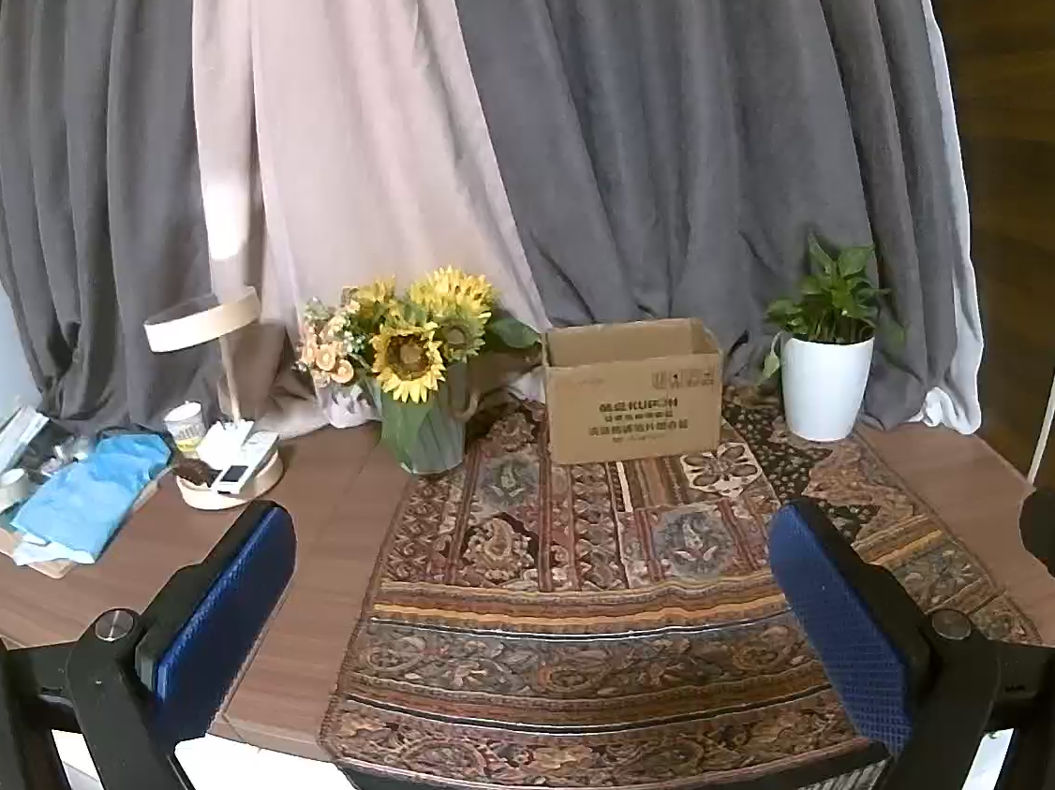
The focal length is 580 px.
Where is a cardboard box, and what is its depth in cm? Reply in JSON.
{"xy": [633, 390], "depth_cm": 73.0}
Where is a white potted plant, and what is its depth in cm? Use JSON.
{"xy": [821, 348], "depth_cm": 69.2}
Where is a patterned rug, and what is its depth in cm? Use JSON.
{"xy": [582, 648], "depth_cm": 46.9}
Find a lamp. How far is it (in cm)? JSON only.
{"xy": [207, 318], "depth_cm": 65.8}
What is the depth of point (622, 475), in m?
0.737
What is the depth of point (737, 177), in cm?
83.1
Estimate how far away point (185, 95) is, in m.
0.761
